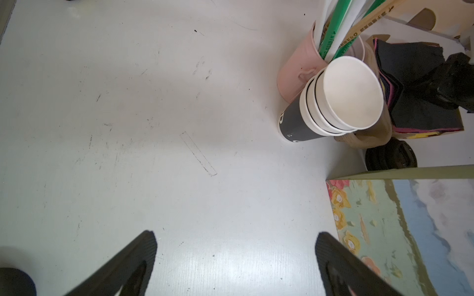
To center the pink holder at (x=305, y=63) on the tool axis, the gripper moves 11 centimetres right and 8 centimetres up.
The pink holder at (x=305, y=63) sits 26 centimetres from the camera.
